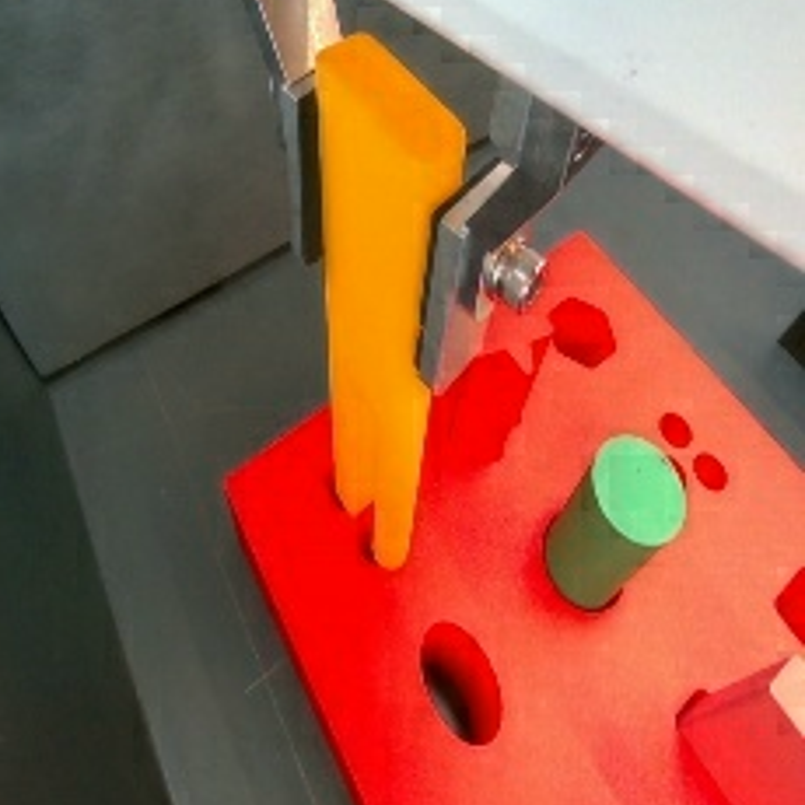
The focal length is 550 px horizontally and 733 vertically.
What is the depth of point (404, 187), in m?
0.109
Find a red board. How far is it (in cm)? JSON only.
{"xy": [582, 740], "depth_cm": 20.3}
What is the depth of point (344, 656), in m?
0.214
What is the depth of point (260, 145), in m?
0.348
